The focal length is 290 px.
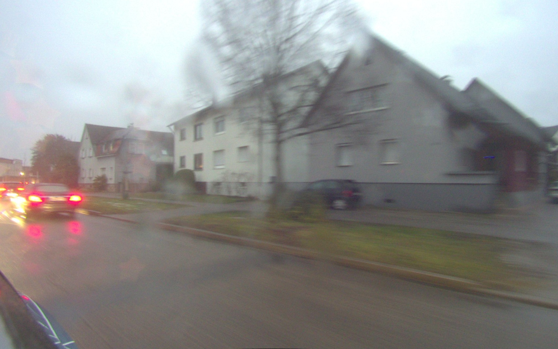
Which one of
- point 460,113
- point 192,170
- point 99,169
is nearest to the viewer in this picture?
point 460,113

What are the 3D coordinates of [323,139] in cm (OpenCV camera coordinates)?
(280, -192, 1661)

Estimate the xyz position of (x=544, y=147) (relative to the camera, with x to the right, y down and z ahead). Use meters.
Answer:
(17.17, -1.59, 18.45)

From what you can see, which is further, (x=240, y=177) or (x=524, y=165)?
(x=240, y=177)

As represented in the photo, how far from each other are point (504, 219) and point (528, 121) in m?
18.2

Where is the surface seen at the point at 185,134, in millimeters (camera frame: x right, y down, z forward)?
(-8986, -3802, 29334)

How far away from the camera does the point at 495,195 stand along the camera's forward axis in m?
11.4

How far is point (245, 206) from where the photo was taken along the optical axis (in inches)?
625

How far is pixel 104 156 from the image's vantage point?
123ft

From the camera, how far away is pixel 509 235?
23.7 ft

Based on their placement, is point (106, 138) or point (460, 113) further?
point (106, 138)

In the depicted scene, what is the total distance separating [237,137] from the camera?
2196cm

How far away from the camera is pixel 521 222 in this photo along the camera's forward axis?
937 cm

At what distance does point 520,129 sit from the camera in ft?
42.4

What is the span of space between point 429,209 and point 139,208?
44.8 feet

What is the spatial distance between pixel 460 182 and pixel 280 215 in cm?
817

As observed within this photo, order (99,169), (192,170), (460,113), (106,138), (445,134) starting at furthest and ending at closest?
(106,138)
(99,169)
(192,170)
(460,113)
(445,134)

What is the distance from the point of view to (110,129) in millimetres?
44130

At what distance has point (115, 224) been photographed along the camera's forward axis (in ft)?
33.7

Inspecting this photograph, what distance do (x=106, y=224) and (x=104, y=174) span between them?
32620 mm

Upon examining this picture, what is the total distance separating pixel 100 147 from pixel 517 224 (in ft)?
143

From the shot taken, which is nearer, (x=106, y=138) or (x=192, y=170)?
(x=192, y=170)

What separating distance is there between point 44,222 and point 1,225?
3.76 ft
